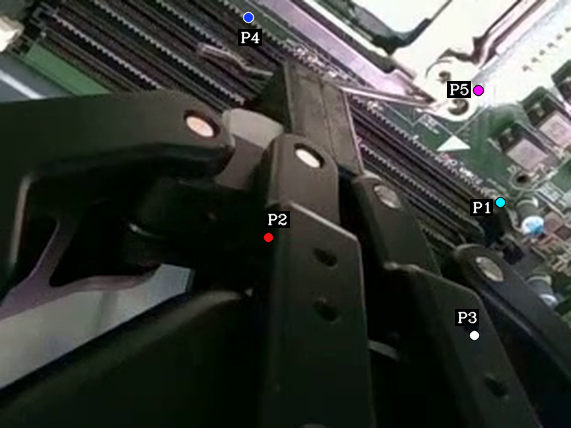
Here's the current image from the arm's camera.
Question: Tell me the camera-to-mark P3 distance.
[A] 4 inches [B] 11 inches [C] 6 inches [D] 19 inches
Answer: A

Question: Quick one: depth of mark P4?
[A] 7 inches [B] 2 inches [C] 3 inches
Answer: A

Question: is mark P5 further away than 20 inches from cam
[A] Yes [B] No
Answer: B

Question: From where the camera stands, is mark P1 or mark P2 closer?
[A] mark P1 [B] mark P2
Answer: B

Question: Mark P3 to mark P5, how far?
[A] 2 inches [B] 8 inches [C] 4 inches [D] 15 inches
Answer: C

